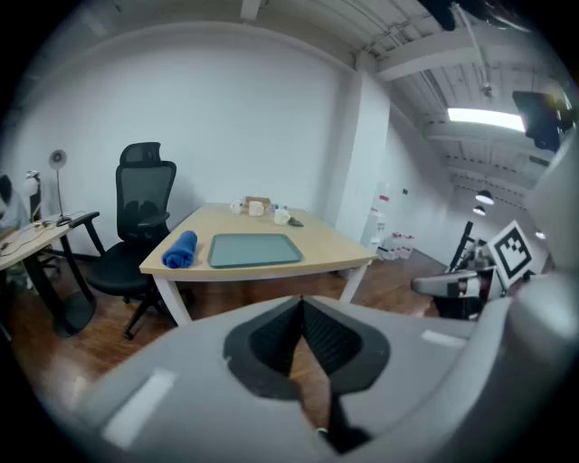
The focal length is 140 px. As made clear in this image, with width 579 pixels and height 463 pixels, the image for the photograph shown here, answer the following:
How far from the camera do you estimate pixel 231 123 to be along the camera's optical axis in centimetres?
91.0

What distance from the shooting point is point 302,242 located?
0.67 meters

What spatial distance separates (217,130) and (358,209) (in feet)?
5.08

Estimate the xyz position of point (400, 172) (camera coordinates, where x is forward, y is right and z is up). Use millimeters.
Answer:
(1813, 1768, 932)

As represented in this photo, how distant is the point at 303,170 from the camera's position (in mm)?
1285

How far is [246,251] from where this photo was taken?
49.9 centimetres

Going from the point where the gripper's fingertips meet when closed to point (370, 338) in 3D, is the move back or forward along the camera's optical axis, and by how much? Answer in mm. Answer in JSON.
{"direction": "back", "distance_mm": 65}

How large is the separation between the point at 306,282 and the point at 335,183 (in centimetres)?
109.8

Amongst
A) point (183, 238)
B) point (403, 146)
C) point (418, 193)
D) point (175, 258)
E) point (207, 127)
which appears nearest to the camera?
point (175, 258)

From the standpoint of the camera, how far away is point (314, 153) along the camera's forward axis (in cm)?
125.6

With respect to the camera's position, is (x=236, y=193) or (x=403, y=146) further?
(x=403, y=146)

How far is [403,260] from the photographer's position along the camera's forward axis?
2.20 meters

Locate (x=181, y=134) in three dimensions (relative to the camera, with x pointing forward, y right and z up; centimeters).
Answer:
(78.5, -91.0, 76.8)

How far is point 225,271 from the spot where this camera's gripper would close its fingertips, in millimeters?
346

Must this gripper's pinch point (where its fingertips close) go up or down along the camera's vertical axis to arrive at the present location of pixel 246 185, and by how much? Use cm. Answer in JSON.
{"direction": "up", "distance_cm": 43.8}

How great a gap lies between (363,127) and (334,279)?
65.54 inches

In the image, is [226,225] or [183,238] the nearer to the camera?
[183,238]

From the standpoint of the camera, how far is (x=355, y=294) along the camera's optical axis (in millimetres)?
1281

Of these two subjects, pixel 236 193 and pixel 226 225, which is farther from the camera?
pixel 236 193

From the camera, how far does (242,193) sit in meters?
1.17

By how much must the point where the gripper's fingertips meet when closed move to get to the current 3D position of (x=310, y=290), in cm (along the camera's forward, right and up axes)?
(116.4, 16.6, -56.7)

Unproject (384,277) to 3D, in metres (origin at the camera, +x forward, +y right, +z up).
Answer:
(1.628, 1.261, -0.679)

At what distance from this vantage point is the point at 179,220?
100.7 cm

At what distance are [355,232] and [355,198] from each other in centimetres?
41.5

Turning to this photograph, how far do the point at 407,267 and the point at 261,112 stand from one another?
306.8 centimetres

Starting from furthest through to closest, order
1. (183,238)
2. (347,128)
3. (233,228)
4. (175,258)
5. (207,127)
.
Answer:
(347,128) → (207,127) → (233,228) → (183,238) → (175,258)

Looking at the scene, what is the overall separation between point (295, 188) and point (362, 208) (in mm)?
768
